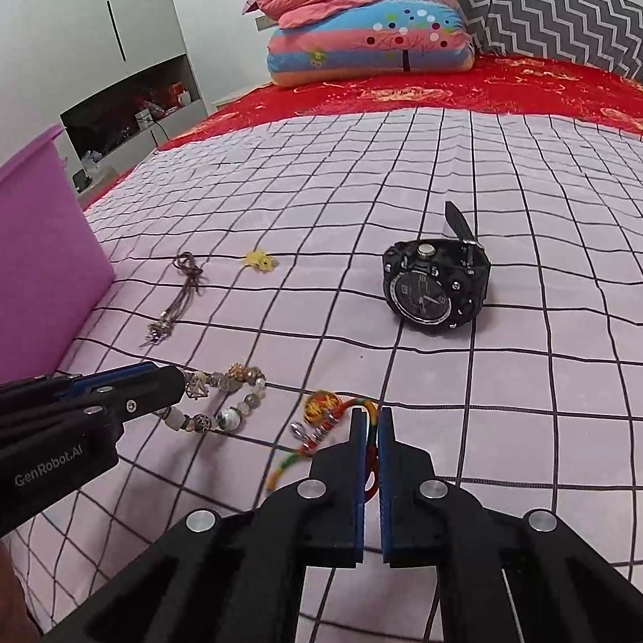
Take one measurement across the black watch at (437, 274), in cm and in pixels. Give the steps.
Actual span ≈ 5.9 cm
Edges: (410, 241), (473, 318)
Apparent span = √((473 − 410)² + (318 − 241)²) = 99 px
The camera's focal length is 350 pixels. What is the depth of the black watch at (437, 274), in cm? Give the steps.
Distance = focal length × actual span ÷ apparent span = 350 × 5.9 ÷ 99 = 20.9 cm
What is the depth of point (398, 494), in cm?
8.1
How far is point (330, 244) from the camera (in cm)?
27.7
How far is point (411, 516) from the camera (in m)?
0.074
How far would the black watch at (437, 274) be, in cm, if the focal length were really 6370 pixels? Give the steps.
Distance = focal length × actual span ÷ apparent span = 6370 × 5.9 ÷ 99 = 379.6 cm
